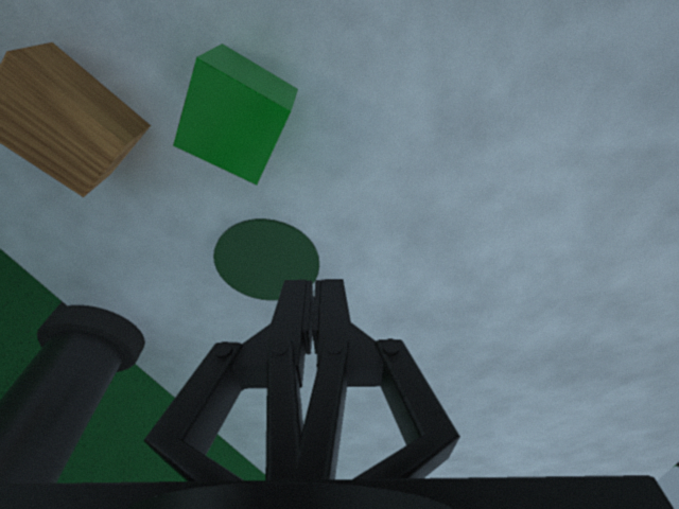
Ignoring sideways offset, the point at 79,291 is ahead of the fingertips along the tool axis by 0.129 metres.
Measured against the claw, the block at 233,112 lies left.
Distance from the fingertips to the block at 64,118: 0.169 metres.
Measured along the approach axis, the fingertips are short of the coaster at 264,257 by 0.129 metres.
